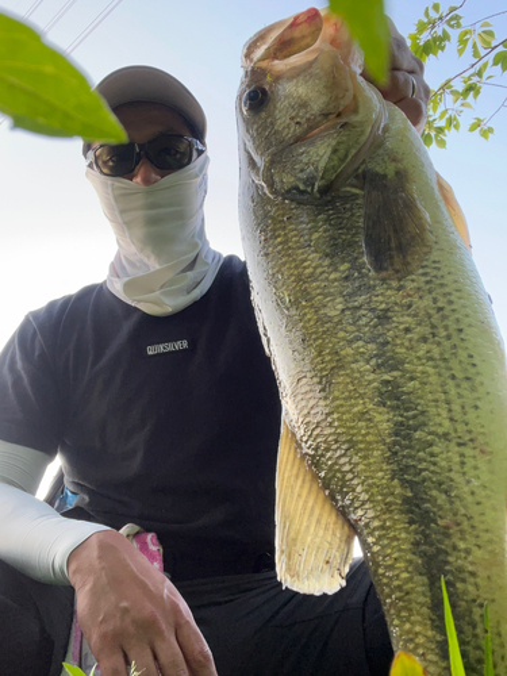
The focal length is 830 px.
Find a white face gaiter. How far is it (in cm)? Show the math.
Location: (158, 238)
Edges: (153, 184), (168, 314)
Size in pixels = √((168 - 153)² + (314 - 184)²) = 131 px
True size ≈ 16.2 cm
Depth = focal length · true size / size in pixels = 830 · 16.2 / 131 = 102.6 cm
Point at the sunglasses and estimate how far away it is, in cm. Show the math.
Location: (152, 149)
Edges: (87, 162), (204, 148)
Size in pixels = √((204 - 87)² + (162 - 148)²) = 118 px
True size ≈ 14.5 cm
Depth = focal length · true size / size in pixels = 830 · 14.5 / 118 = 102.0 cm
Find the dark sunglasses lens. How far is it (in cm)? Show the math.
Location: (169, 152)
Edges: (146, 149), (192, 154)
Size in pixels = √((192 - 146)² + (154 - 149)²) = 46 px
True size ≈ 5.7 cm
Depth = focal length · true size / size in pixels = 830 · 5.7 / 46 = 102.8 cm
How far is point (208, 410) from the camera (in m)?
0.911
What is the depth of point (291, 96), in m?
0.696
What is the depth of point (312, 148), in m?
0.673
